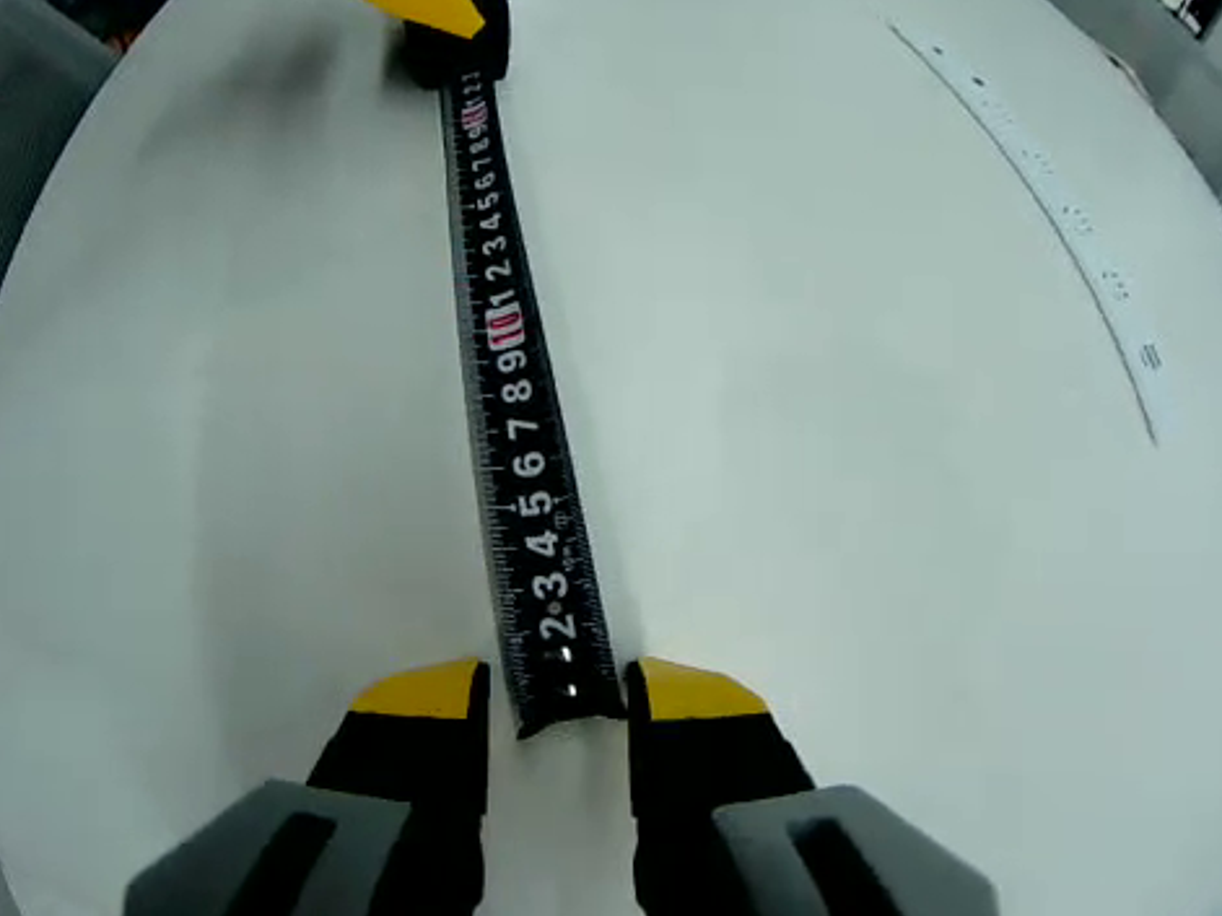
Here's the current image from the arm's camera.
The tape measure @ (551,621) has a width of 0.9 in.
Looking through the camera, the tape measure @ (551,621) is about 4.7 in away.
